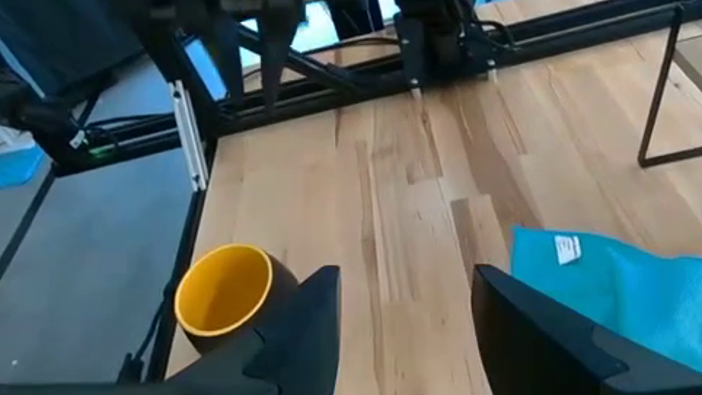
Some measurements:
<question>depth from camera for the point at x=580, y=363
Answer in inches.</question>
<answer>2.4 inches</answer>
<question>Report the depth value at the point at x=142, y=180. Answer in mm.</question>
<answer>2304 millimetres</answer>
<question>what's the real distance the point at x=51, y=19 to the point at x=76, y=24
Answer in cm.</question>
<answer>12.3 centimetres</answer>
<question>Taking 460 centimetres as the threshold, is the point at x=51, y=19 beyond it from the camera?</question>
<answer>no</answer>
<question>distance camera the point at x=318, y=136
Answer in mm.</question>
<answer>683 millimetres</answer>
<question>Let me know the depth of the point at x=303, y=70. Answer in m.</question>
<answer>0.668 metres</answer>
